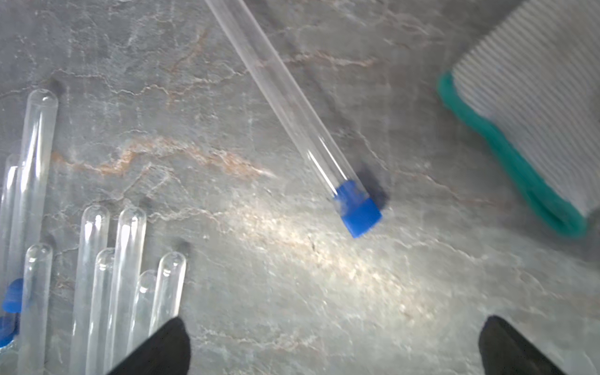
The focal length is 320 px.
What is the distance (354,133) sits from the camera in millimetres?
136

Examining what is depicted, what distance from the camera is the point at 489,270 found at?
4.94 inches

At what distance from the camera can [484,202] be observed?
120mm

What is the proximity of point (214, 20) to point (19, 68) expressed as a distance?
15.6 centimetres

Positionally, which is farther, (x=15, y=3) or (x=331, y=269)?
(x=15, y=3)

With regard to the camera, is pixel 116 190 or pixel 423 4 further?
pixel 116 190

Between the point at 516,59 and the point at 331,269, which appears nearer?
the point at 516,59

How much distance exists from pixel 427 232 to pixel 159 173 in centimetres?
14.7

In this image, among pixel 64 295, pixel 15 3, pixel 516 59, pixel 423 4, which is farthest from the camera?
pixel 64 295

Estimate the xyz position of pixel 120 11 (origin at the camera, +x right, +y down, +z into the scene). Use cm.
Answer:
(-9.6, -8.9, 17.5)

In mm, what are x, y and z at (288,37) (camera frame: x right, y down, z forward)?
(-5, -63, 138)

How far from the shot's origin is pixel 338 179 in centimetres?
14.4

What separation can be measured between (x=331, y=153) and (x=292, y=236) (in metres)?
0.045

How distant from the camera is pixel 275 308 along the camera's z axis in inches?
6.96

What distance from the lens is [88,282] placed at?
0.238m

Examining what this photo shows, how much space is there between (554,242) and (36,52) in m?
0.295

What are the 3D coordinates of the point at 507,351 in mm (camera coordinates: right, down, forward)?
(53, 39, 79)

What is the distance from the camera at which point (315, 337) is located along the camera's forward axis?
0.170m

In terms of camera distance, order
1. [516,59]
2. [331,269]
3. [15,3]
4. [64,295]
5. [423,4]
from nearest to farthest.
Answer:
[516,59]
[423,4]
[331,269]
[15,3]
[64,295]

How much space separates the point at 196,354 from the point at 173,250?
6.3cm

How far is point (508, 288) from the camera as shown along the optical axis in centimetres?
12.4

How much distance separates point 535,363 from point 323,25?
0.415 ft

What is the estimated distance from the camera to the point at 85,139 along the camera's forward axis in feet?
0.685
